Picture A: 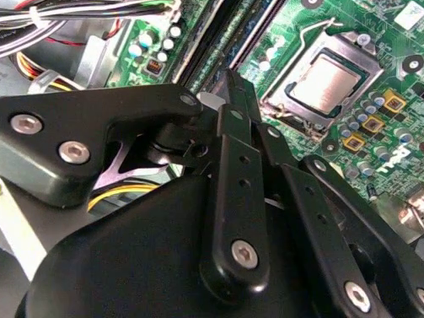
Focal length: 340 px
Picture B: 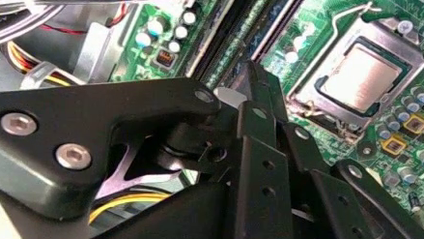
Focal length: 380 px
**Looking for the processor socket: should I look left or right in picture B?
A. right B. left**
A

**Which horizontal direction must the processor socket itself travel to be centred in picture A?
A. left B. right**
A

